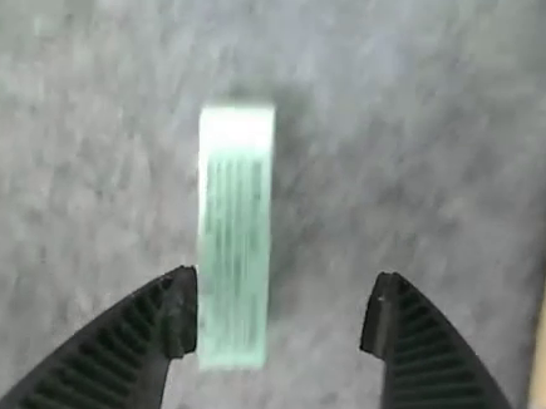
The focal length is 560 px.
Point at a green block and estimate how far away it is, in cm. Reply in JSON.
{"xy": [236, 233], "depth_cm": 13.2}
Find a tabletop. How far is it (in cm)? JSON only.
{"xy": [21, 82], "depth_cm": 13.0}
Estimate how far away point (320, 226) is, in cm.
14.1
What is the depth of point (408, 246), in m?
0.143
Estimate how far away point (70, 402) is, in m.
0.087
